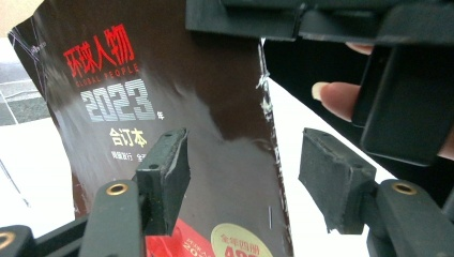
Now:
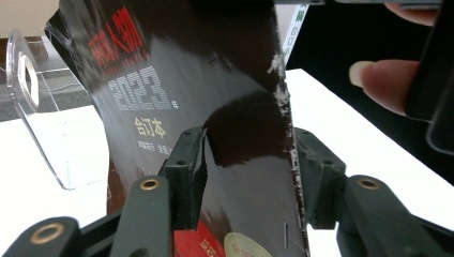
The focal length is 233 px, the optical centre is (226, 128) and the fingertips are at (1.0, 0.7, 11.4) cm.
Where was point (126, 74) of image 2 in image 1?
[107, 85]
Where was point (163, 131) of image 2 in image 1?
[144, 140]
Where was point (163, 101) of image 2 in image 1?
[147, 111]
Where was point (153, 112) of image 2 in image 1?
[134, 123]
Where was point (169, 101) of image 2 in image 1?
[154, 112]
